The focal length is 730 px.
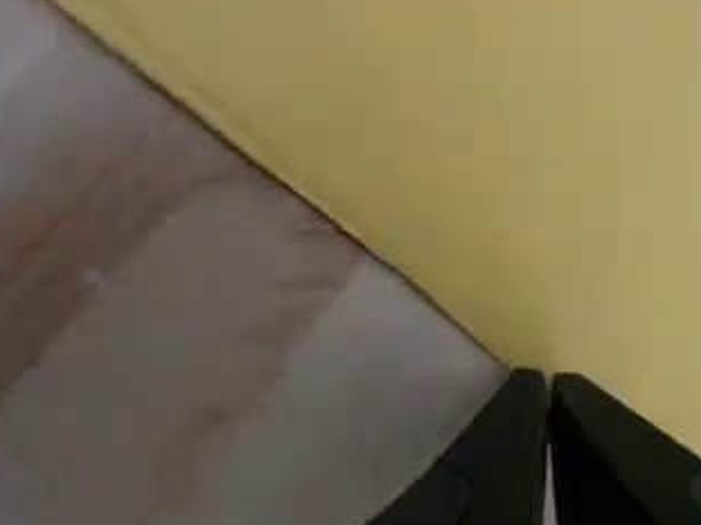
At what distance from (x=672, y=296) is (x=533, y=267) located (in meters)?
0.03

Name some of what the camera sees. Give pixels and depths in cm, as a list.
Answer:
- yellow paper [587, 116]: 11.7 cm

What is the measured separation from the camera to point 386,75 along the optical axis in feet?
0.35

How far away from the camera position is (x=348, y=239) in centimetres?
10.5

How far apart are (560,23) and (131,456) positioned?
90 millimetres

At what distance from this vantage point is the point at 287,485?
0.10m

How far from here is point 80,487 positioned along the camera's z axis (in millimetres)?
95

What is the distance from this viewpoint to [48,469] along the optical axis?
94 millimetres

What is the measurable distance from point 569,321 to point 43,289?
0.07 meters

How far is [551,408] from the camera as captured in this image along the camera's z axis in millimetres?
92

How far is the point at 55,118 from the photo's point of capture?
0.10m

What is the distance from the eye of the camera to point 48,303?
0.10 metres

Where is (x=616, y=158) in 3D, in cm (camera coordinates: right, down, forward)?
(4.5, -1.8, 11.9)

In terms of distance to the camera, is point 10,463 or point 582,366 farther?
point 582,366

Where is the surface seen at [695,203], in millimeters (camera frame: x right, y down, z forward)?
(62, -11, 124)

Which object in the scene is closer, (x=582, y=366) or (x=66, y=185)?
(x=66, y=185)
